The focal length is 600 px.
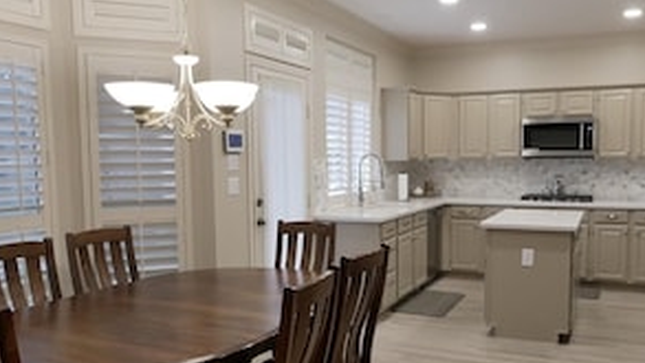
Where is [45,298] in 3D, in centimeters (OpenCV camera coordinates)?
(-129, 56, 293)

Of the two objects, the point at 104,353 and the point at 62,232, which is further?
the point at 62,232

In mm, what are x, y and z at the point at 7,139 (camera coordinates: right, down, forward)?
(-1708, -218, 3497)

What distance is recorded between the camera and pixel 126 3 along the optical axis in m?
3.96

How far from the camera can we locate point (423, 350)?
14.2ft

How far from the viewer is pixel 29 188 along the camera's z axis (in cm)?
360

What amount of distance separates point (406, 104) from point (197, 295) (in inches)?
176

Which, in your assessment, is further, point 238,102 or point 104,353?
point 238,102

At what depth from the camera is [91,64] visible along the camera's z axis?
12.7 feet

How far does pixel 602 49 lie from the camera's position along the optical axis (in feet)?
21.4

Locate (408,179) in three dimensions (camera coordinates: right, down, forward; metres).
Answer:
(1.09, -0.01, 7.30)

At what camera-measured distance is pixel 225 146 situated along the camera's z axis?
13.6ft

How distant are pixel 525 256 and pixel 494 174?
292cm

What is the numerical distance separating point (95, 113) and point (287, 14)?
5.73 ft

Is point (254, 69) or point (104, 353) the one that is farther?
point (254, 69)

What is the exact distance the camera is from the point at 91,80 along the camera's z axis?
3.87m

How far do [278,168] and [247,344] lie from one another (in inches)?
108

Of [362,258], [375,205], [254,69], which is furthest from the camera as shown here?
[375,205]

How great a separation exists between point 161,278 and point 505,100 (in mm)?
4943

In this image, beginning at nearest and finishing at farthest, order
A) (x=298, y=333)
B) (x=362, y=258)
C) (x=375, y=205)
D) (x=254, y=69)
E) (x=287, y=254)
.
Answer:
(x=298, y=333) < (x=362, y=258) < (x=287, y=254) < (x=254, y=69) < (x=375, y=205)

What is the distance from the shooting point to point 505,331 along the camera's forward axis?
15.0 ft

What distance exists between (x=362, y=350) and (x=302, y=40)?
304cm

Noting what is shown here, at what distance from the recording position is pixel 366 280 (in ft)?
8.30
